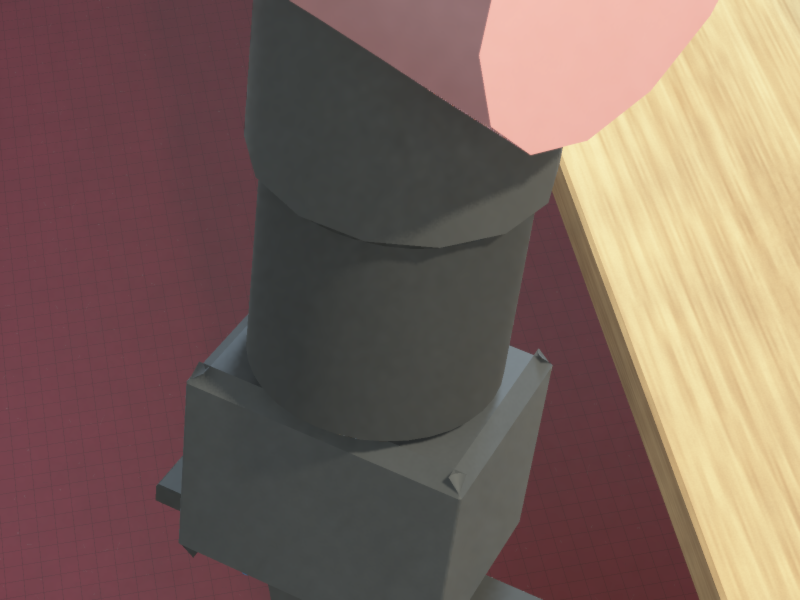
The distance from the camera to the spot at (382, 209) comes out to 35.7 cm.
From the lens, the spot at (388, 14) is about 31.4 cm away.
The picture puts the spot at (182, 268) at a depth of 210.5 cm.
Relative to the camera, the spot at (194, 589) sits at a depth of 183.1 cm.
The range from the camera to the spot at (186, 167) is 220.9 cm.
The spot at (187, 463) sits 43.1 cm from the camera.
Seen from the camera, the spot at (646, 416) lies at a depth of 82.4 cm.
